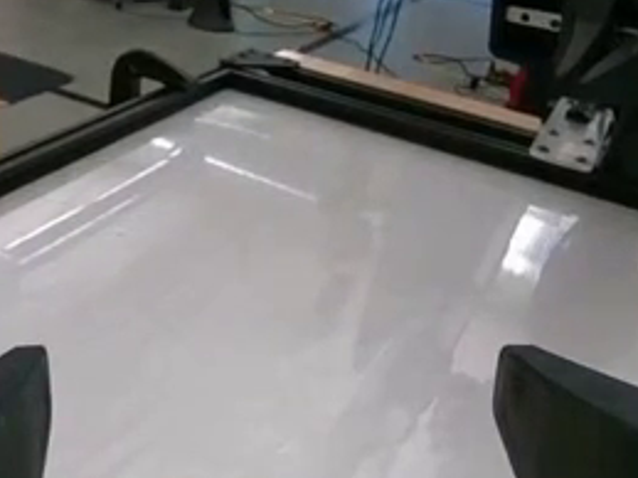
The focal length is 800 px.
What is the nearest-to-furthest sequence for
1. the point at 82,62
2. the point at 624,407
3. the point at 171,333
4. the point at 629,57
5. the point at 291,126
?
the point at 624,407 < the point at 171,333 < the point at 629,57 < the point at 291,126 < the point at 82,62

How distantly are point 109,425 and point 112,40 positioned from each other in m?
3.652

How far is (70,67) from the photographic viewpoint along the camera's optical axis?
10.898 feet

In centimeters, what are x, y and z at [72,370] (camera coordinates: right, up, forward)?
(-11.8, -6.3, 36.8)

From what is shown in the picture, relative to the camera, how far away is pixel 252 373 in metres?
0.394

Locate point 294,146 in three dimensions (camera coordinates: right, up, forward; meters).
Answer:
(-0.023, 0.076, 0.665)

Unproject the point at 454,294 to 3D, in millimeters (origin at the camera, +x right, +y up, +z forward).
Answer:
(79, -34, 499)

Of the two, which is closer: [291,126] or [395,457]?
[395,457]

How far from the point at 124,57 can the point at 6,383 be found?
0.674m

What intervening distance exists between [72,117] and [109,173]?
8.019 feet

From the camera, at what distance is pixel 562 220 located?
2.050 feet

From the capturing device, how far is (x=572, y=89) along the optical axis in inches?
17.91

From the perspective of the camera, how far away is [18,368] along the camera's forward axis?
0.306ft

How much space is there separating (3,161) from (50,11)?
384.2 cm

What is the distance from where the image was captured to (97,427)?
0.338m

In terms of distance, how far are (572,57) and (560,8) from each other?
2.63 inches

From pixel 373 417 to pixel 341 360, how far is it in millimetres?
43

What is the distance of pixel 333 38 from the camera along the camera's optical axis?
4.068 metres

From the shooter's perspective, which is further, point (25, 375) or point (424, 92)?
point (424, 92)

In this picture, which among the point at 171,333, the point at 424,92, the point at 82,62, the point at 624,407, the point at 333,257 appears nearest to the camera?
the point at 624,407

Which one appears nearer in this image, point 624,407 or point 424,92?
point 624,407

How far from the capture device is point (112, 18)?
13.366 feet

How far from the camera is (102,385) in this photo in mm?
364
